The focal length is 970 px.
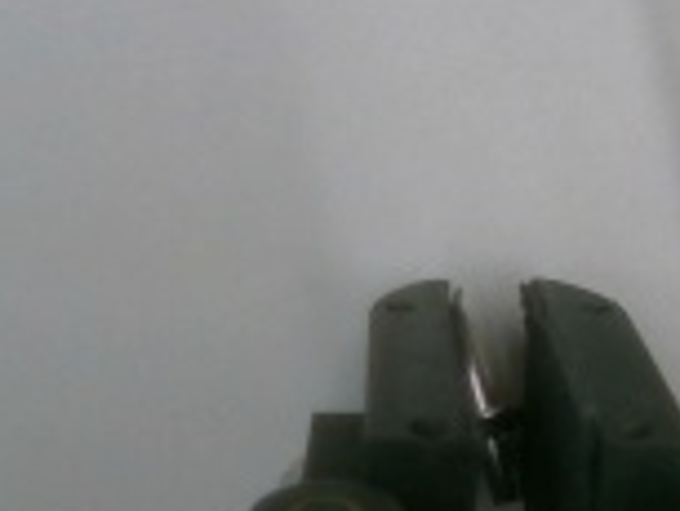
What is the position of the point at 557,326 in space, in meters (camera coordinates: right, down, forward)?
(0.020, 0.006, 0.086)

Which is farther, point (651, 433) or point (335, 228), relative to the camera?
point (335, 228)

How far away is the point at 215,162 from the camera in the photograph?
0.118 metres

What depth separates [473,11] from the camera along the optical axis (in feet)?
0.381

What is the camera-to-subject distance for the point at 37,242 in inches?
4.70

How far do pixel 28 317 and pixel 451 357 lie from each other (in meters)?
0.059

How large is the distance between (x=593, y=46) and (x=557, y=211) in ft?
0.066

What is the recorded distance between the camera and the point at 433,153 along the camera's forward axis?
0.115 metres

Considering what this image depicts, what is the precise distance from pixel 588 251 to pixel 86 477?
65mm

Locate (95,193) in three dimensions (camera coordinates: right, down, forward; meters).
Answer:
(-0.029, -0.007, 0.119)

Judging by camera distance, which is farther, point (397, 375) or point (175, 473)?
point (175, 473)

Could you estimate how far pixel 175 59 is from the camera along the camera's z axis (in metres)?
0.119

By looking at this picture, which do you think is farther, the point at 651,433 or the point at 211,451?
the point at 211,451

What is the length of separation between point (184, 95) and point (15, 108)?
2.1 centimetres

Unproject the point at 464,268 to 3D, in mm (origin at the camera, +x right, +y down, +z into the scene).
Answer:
(15, 2, 113)

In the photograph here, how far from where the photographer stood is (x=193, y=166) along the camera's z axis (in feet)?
0.387

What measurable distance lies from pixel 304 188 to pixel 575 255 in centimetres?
3.3

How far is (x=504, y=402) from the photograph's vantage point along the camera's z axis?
0.309 ft

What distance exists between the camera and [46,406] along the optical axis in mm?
118

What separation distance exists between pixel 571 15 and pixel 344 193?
0.034 metres

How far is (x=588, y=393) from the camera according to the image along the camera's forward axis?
76 mm
